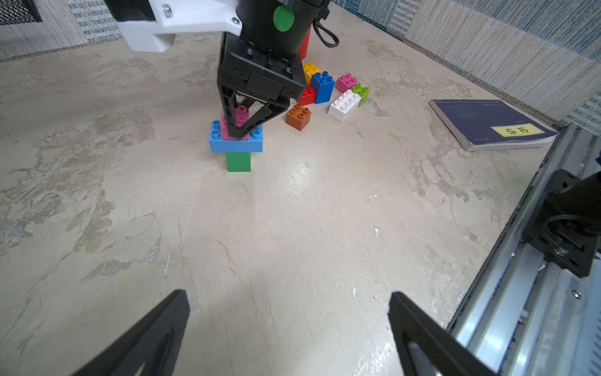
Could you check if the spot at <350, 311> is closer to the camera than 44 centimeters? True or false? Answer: true
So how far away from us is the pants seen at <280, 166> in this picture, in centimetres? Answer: The camera can't see the pants from here.
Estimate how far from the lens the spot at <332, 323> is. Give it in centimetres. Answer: roughly 21 centimeters
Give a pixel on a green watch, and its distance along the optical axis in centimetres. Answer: This image doesn't seem to have a green watch in it.
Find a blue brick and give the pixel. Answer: <236, 145>
